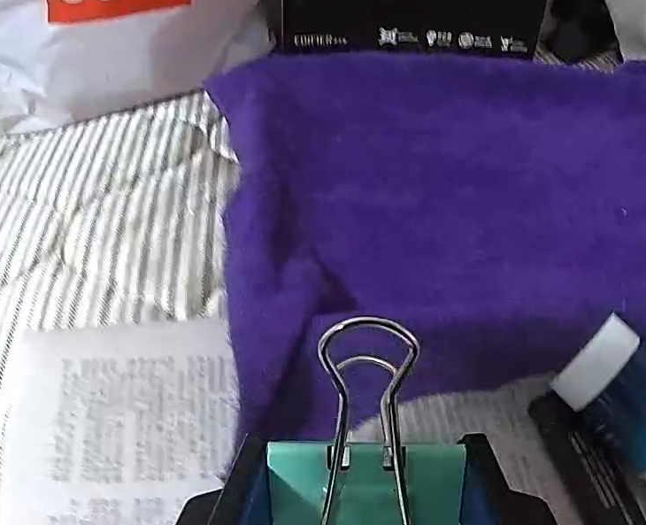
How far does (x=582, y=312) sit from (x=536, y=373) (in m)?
0.03

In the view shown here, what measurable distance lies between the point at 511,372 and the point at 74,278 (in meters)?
0.20

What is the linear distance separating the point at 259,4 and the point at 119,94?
12.7 centimetres

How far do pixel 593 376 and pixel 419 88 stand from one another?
222 millimetres

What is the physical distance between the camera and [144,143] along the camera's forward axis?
324 millimetres

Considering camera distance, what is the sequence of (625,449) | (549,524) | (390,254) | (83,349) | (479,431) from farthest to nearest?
1. (390,254)
2. (83,349)
3. (479,431)
4. (625,449)
5. (549,524)

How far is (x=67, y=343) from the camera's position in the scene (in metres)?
0.21

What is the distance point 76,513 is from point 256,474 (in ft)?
0.36

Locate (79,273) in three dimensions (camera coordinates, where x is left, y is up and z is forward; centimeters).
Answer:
(12.1, -0.3, 25.0)

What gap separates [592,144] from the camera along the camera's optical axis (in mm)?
321

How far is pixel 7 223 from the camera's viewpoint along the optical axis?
0.906 feet

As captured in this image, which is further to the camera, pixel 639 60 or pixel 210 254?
pixel 639 60

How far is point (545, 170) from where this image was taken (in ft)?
0.98

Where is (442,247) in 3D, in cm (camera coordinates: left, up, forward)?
(-5.6, 0.7, 25.2)

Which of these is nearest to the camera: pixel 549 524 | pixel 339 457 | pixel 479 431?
pixel 549 524

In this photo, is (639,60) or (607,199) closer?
(607,199)

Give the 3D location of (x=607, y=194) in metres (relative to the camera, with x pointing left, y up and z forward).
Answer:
(-0.165, 0.043, 0.286)

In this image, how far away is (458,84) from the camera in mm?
328

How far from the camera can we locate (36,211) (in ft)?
0.93

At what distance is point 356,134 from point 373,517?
0.25 metres

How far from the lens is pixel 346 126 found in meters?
0.32

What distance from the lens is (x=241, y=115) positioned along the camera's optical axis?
0.939 ft
